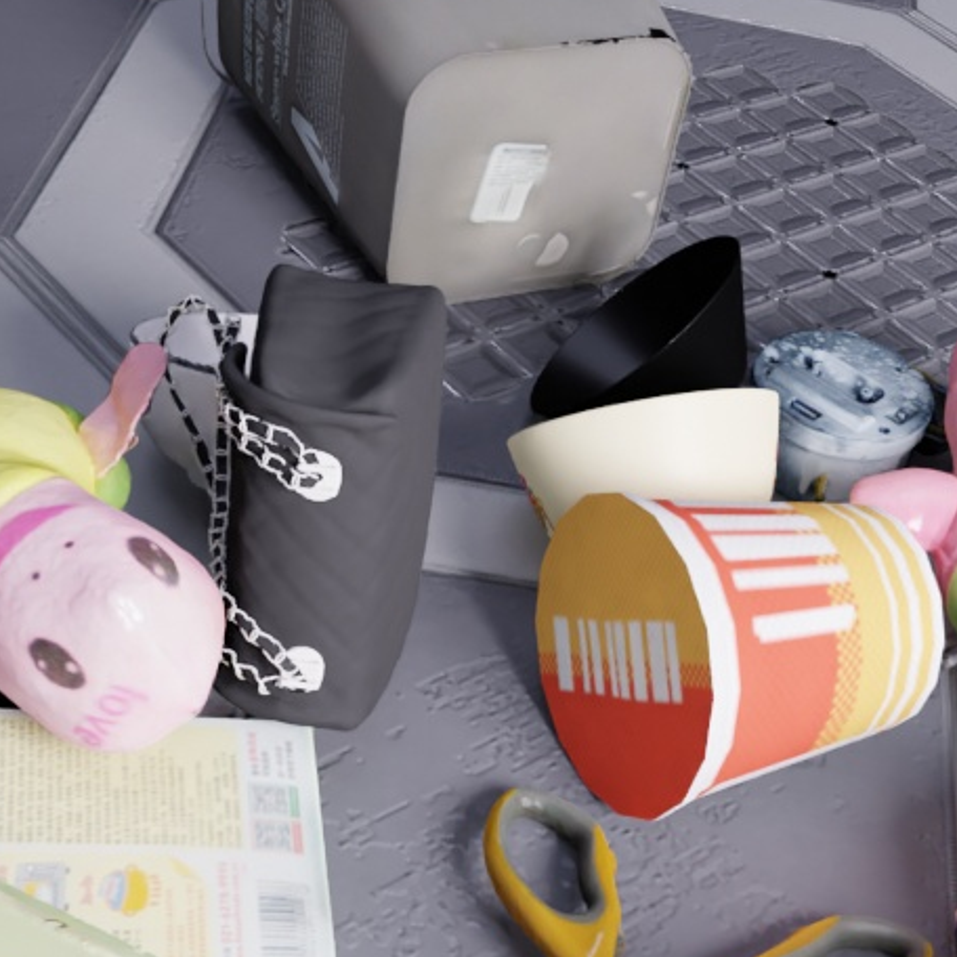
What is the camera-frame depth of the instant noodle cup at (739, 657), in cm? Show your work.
Opposite edges: (537, 654), (944, 654)
Real size across the view ~ 16.0 cm
Size in the image = 944 - 537 = 407 px
Focal length ~ 1930 px
Distance = focal length * real size / size in the image = 1930 * 16.0 / 407 = 75.9 cm
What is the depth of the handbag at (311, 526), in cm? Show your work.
Opposite edges: (290, 264), (290, 723)
Real size across the view ~ 17.1 cm
Size in the image = 723 - 264 = 459 px
Distance = focal length * real size / size in the image = 1930 * 17.1 / 459 = 71.9 cm
